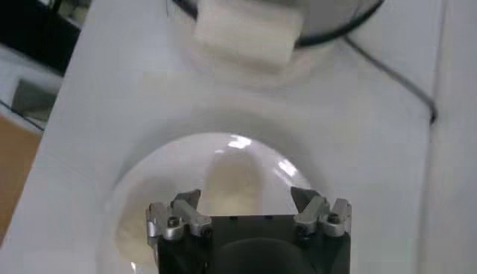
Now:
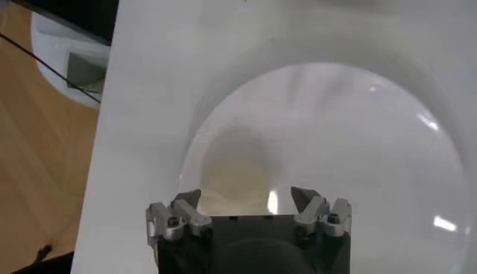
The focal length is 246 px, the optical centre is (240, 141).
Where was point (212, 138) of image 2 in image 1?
[133, 187]
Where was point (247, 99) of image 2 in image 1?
[166, 156]
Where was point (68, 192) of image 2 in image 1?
out of view
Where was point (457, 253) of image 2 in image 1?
out of view
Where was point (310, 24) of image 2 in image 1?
[224, 100]
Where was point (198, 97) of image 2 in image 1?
[127, 150]
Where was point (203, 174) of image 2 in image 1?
[122, 216]
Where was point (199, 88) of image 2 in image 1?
[129, 143]
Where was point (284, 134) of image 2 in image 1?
[194, 186]
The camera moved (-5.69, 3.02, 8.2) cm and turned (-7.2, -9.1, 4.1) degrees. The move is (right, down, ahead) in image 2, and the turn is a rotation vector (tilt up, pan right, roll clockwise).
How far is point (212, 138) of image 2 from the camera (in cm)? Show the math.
Match in image 1: (133, 187)
Lens distortion: small
Corrected for the turn = (133, 187) rotated by (7.2, 9.1, -4.1) degrees = (180, 160)
Disparity in x = 180 − 212 = -32 px
Pixels from centre = 180 − 240 = -60 px
Depth = (focal length × move right − pixels from centre × move ahead) / disparity = (246 × (-5.69) − (-60) × 8.2) / (-32) = (-1399.74 − (-492)) / (-32) = -907.74 / (-32) = 28.4 cm
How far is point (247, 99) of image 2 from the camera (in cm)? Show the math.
Match in image 1: (166, 156)
Lens distortion: small
Corrected for the turn = (166, 156) rotated by (7.2, 9.1, -4.1) degrees = (207, 129)
Disparity in x = 207 − 247 = -40 px
Pixels from centre = 207 − 240 = -33 px
Depth = (focal length × move right − pixels from centre × move ahead) / disparity = (246 × (-5.69) − (-33) × 8.2) / (-40) = (-1399.74 − (-270.6)) / (-40) = -1129.14 / (-40) = 28.2 cm
